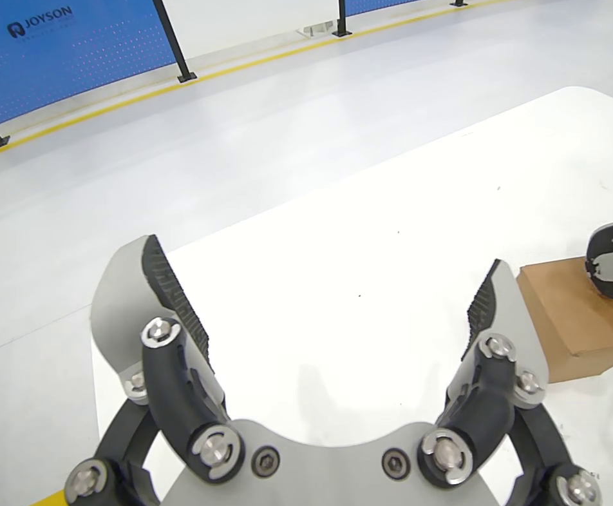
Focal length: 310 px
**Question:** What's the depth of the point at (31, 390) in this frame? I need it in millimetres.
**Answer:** 1000mm

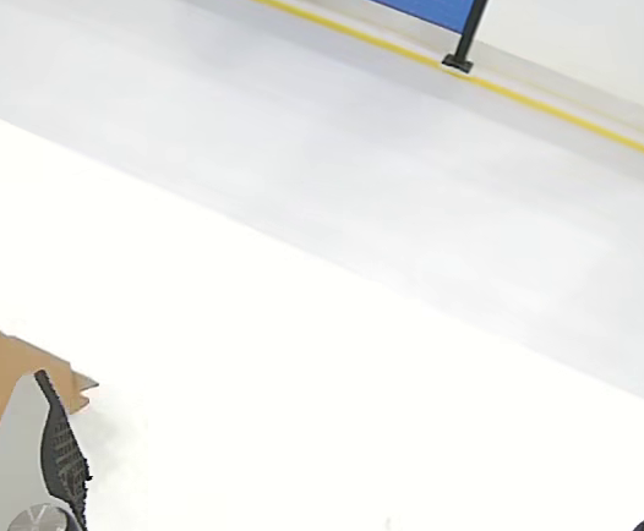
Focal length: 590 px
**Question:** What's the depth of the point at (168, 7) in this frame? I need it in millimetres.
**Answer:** 2625mm

